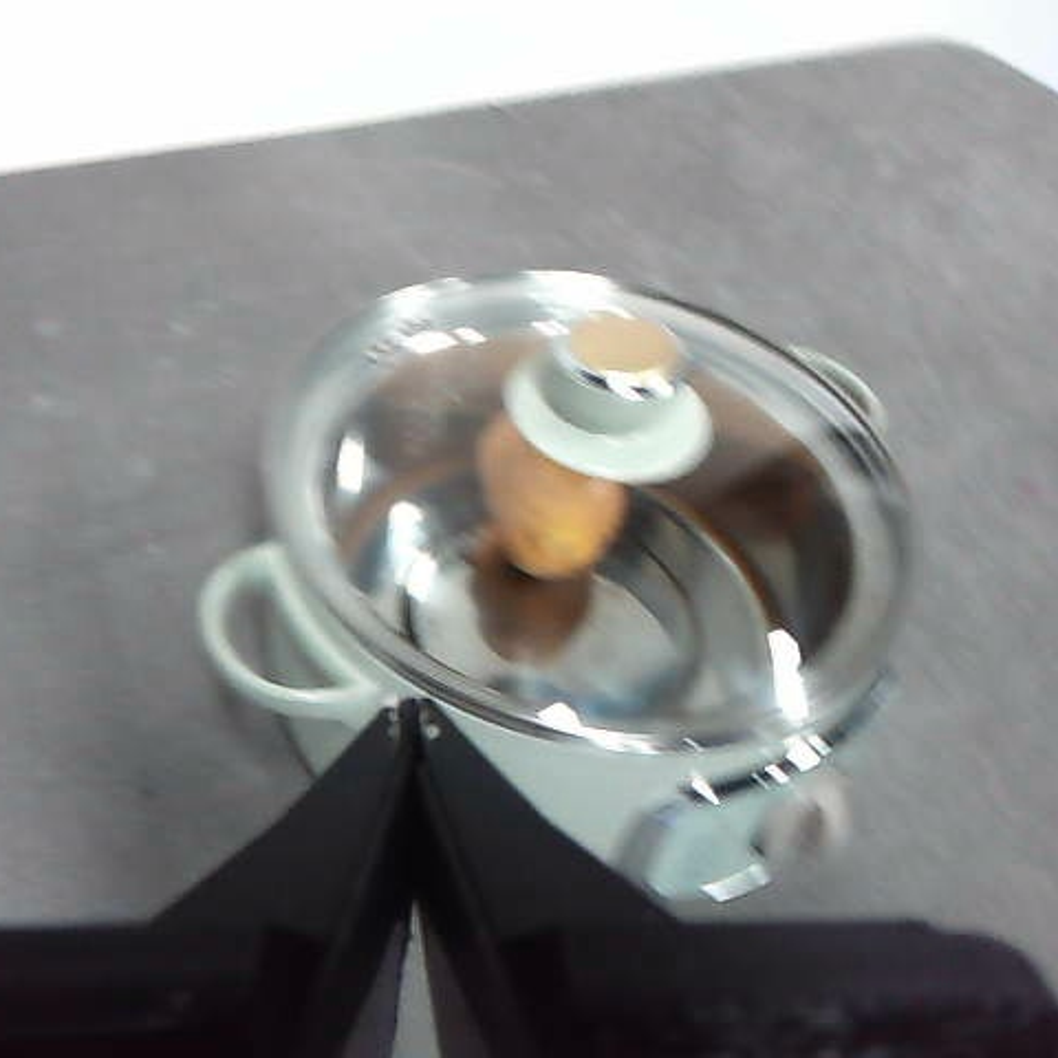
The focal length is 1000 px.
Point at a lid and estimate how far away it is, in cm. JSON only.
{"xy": [583, 430], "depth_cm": 33.9}
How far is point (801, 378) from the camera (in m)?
0.423
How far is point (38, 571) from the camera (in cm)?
49.8
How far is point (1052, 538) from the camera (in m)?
0.555
